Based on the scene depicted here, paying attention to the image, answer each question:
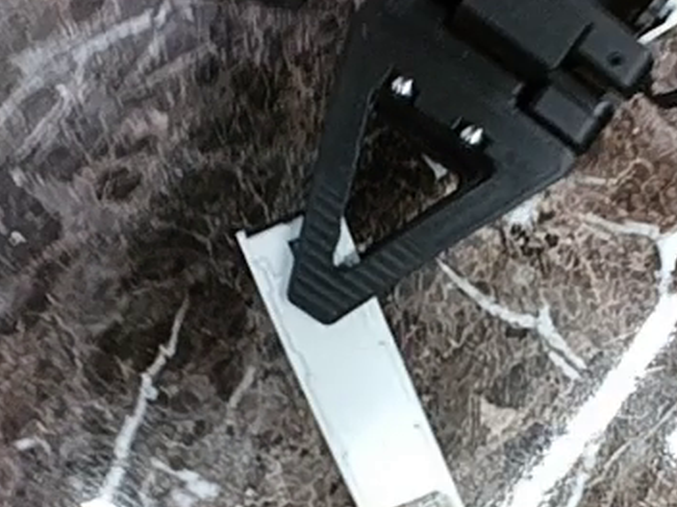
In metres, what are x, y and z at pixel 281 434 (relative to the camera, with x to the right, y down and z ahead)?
(-0.022, 0.067, 0.238)

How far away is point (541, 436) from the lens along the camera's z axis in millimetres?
238

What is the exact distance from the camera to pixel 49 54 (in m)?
0.260

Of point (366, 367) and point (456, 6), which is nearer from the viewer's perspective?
point (456, 6)

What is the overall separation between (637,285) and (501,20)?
0.498 ft

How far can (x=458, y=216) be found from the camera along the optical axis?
0.542 ft

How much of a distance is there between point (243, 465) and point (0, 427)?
0.102 m

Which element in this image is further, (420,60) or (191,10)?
(191,10)

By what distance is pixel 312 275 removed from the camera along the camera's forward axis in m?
0.174

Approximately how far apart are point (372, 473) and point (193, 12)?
0.197 metres

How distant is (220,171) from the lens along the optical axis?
0.829 ft

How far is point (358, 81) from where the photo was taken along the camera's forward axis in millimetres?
159

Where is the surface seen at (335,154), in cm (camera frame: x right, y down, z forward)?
(-0.1, -2.5, 16.6)

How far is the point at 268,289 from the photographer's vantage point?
18.1 cm

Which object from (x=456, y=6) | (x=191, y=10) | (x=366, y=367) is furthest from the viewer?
(x=191, y=10)

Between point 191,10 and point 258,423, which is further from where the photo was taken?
point 191,10

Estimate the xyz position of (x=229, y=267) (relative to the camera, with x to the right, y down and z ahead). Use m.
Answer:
(-0.041, 0.005, 0.247)

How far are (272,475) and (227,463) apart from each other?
0.017 meters

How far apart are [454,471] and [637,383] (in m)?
0.083

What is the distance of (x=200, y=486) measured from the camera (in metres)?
0.235

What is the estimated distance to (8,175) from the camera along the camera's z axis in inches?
9.93

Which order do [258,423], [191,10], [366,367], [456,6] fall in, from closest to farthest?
[456,6] → [366,367] → [258,423] → [191,10]

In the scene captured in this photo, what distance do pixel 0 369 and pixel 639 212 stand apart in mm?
267
